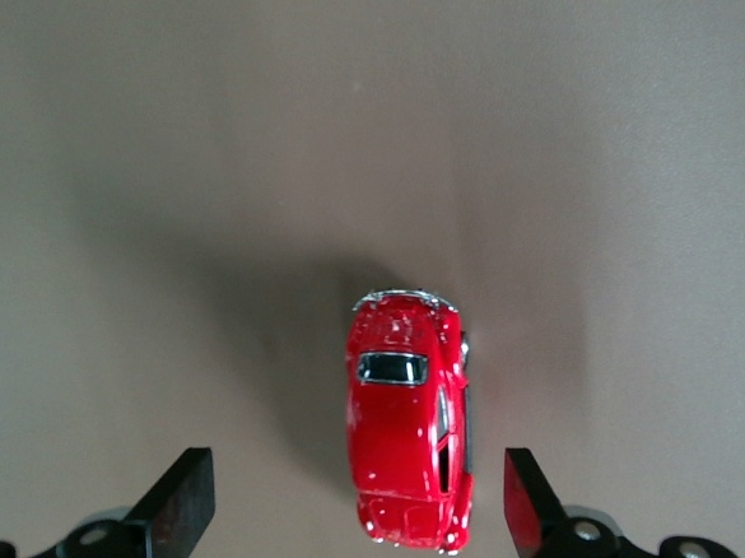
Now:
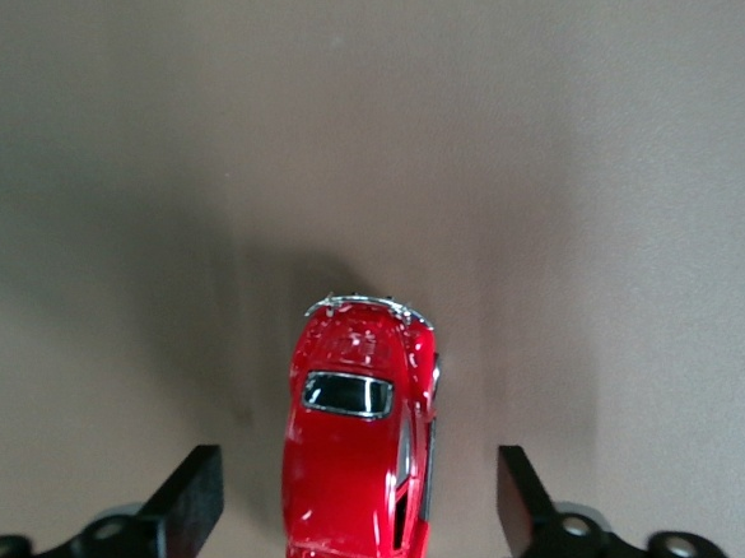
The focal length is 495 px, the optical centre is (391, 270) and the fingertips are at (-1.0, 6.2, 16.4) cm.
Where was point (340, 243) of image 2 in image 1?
[376, 247]
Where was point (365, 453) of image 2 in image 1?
[410, 414]
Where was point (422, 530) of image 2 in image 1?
[466, 481]
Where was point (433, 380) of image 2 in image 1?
[462, 352]
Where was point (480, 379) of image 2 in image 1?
[503, 349]
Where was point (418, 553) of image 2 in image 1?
[464, 499]
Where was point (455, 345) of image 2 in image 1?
[478, 323]
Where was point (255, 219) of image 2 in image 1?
[305, 234]
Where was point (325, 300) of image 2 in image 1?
[368, 295]
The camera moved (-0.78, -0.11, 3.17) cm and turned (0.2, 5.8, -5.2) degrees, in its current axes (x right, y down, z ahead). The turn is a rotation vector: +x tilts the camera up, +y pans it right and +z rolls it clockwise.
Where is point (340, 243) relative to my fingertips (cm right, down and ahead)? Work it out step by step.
Match in image 1: (376, 247)
Lens distortion: small
Corrected for the turn = (376, 247) rotated by (-0.2, -5.8, 5.2) degrees = (328, 245)
Disparity in x = 328 − 340 = -12 px
Pixels from centre = 328 − 391 = -63 px
Depth = (focal length × move right − pixels from centre × move ahead) / disparity = (495 × (-0.78) − (-63) × 3.17) / (-12) = (-386.1 − (-199.71)) / (-12) = -186.39 / (-12) = 15.5 cm
Right of the camera = (x − centre x) × depth / focal length = (340 − 391) × 15.5 / 495 = -1.6 cm
Down from the camera = (y − centre y) × depth / focal length = (243 − 270) × 15.5 / 495 = -0.8 cm
From the fingertips = (right, down, depth) − fingertips = (-1.6, -0.8, 15.5) − (-1.0, 6.2, 16.4) = (-0.6, -7.0, -0.9) cm
If I closed now, would that point be between the fingertips? no
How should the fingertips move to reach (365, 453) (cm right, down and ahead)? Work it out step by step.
Match in image 1: (410, 414)
Lens distortion: small
Corrected for the turn = (410, 414) rotated by (-0.2, -5.8, 5.2) degrees = (347, 415)
Disparity in y = 415 − 453 = -38 px
Pixels from centre = 415 − 270 = 145 px
Depth = (focal length × move down − pixels from centre × move ahead) / disparity = (495 × (-0.11) − 145 × 3.17) / (-38) = (-54.45 − 459.65) / (-38) = -514.1 / (-38) = 13.5 cm
Right of the camera = (x − centre x) × depth / focal length = (365 − 391) × 13.5 / 495 = -0.7 cm
Down from the camera = (y − centre y) × depth / focal length = (453 − 270) × 13.5 / 495 = 5.0 cm
From the fingertips = (right, down, depth) − fingertips = (-0.7, 5.0, 13.5) − (-1.0, 6.2, 16.4) = (0.3, -1.2, -2.9) cm
If I closed now, would that point be between the fingertips? maybe
